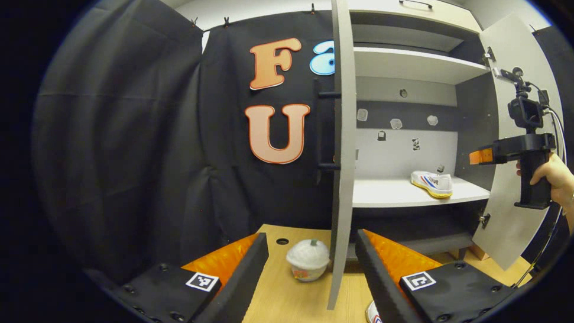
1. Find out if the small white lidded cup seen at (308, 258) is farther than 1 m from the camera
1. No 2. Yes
1
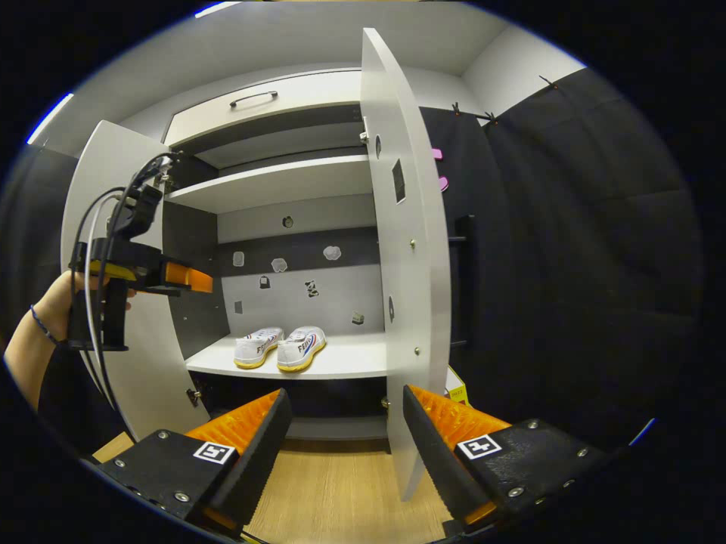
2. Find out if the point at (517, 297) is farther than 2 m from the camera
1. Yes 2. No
2
